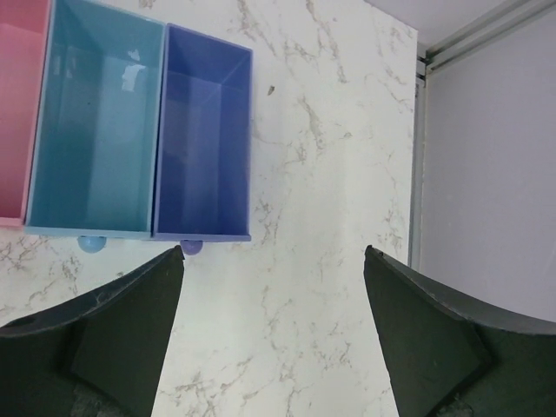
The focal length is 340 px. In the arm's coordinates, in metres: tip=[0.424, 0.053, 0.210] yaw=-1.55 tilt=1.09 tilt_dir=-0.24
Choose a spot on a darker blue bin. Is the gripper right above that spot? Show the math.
Darker blue bin: at (201, 200)
Going straight down, the gripper lands at: (184, 261)
Error right in the image ≈ 0.014 m
Error up in the image ≈ 0.059 m
Image right, in the arm's axes = (cos(yaw), sin(yaw)) = (cos(-1.55), sin(-1.55)) = (0.021, -1.000)
Image up, in the arm's axes = (-sin(yaw), cos(yaw)) = (1.000, 0.021)
Move = error right × image right + error up × image up = 0.014 × (0.021, -1.000) + 0.059 × (1.000, 0.021) = (0.059, -0.013) m
Goal = tip + move = (0.424, 0.053) + (0.059, -0.013) = (0.483, 0.040) m
Distance to move = √(0.059² + (-0.013)²) = 0.060 m
Lined up (within 0.02 m)? 0.060 ≥ 0.02, so no
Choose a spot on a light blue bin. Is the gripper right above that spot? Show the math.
Light blue bin: at (97, 129)
Going straight down, the gripper lands at: (184, 261)
Error right in the image ≈ -0.081 m
Error up in the image ≈ 0.113 m
Image right, in the arm's axes = (cos(yaw), sin(yaw)) = (cos(-1.55), sin(-1.55)) = (0.021, -1.000)
Image up, in the arm's axes = (-sin(yaw), cos(yaw)) = (1.000, 0.021)
Move = error right × image right + error up × image up = -0.081 × (0.021, -1.000) + 0.113 × (1.000, 0.021) = (0.111, 0.083) m
Goal = tip + move = (0.424, 0.053) + (0.111, 0.083) = (0.535, 0.136) m
Distance to move = √(0.111² + 0.083²) = 0.139 m
Lined up (within 0.02 m)? 0.139 ≥ 0.02, so no
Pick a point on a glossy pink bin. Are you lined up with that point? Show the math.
Glossy pink bin: at (23, 17)
Going straight down, the gripper lands at: (184, 261)
Error right in the image ≈ -0.135 m
Error up in the image ≈ 0.186 m
Image right, in the arm's axes = (cos(yaw), sin(yaw)) = (cos(-1.55), sin(-1.55)) = (0.021, -1.000)
Image up, in the arm's axes = (-sin(yaw), cos(yaw)) = (1.000, 0.021)
Move = error right × image right + error up × image up = -0.135 × (0.021, -1.000) + 0.186 × (1.000, 0.021) = (0.183, 0.139) m
Goal = tip + move = (0.424, 0.053) + (0.183, 0.139) = (0.607, 0.192) m
Distance to move = √(0.183² + 0.139²) = 0.230 m
Lined up (within 0.02 m)? 0.230 ≥ 0.02, so no
